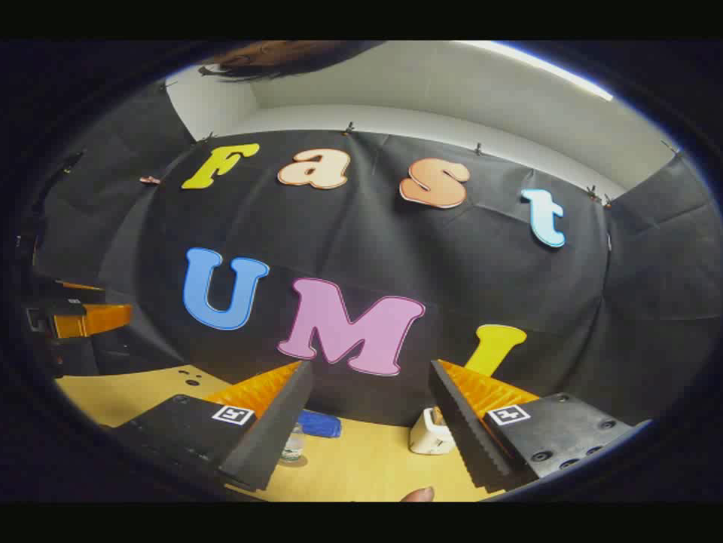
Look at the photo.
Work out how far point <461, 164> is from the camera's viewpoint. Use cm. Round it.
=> about 74 centimeters
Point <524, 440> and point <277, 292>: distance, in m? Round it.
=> about 0.78 meters
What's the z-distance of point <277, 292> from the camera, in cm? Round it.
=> about 76 centimeters
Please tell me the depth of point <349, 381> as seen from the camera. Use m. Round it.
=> about 0.71 meters
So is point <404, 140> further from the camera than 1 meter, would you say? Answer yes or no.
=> no
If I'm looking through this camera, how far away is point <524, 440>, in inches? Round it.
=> about 2 inches
